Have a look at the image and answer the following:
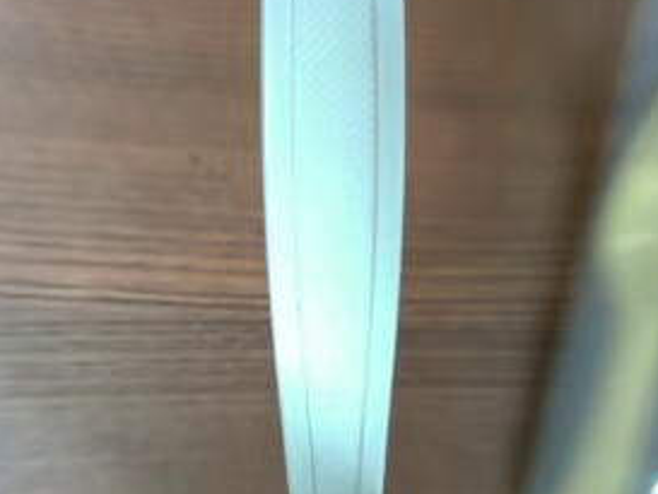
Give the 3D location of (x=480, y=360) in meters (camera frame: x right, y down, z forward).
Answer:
(0.037, 0.028, 0.191)

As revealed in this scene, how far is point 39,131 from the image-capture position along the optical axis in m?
0.16

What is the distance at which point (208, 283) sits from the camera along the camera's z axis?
177mm

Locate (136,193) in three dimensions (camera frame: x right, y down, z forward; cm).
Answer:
(-4.1, -1.1, 16.9)

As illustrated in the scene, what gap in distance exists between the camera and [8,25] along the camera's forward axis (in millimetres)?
156

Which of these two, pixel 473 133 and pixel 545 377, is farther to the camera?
pixel 545 377

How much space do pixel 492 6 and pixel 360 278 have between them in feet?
0.35

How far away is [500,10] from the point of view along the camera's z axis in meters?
0.17

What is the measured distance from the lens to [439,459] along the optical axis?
19.8 centimetres

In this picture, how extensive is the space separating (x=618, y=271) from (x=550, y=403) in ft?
0.12

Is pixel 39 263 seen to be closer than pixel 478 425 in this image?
Yes

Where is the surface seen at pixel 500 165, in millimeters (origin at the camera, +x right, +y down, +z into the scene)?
(38, -18, 175)

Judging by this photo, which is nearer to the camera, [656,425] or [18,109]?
[18,109]

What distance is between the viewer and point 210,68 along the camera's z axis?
0.534ft

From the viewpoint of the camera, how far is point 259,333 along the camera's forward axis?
0.18m

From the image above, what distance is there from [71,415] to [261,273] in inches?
2.25

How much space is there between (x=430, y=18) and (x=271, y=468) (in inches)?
4.45

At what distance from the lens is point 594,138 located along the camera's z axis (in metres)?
0.17

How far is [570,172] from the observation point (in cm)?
17.8

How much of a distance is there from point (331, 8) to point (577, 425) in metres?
0.16
